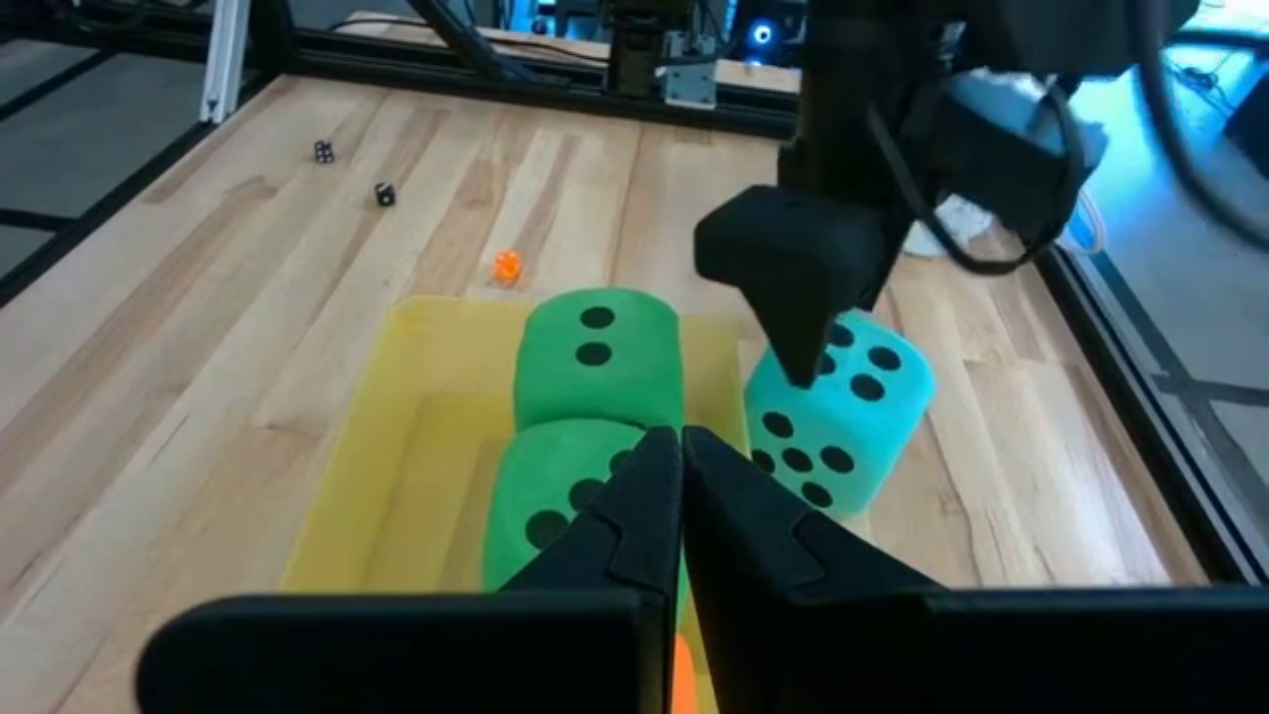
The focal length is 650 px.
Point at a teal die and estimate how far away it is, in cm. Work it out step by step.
Position in the image: (829, 429)
Endpoints: (760, 362), (902, 447)
Apparent size = √((902 - 760)² + (447 - 362)²) = 165 px
Real size ≈ 7.9 cm
Distance from the camera = focal length · real size / apparent size = 650 · 7.9 / 165 = 31.1 cm
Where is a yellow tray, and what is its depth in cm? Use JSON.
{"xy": [393, 528], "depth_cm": 32.6}
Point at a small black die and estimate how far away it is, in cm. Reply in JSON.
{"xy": [385, 195], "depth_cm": 51.5}
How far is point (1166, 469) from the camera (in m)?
0.39
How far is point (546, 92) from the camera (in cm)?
64.9
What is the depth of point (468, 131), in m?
0.61
